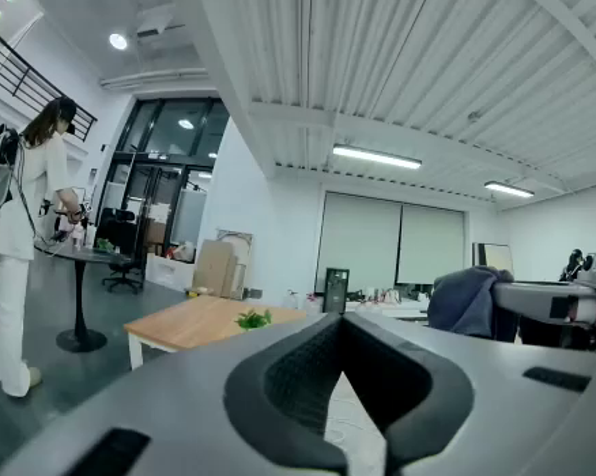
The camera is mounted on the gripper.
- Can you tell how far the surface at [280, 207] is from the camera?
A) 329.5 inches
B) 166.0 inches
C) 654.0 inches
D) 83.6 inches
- B
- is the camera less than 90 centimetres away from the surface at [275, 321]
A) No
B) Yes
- A
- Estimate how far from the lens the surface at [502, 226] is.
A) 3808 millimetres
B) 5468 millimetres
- A
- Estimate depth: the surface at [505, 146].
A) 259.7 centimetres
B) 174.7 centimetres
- B
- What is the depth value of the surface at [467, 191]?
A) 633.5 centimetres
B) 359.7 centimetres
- B
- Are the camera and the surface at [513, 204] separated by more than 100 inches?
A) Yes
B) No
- A
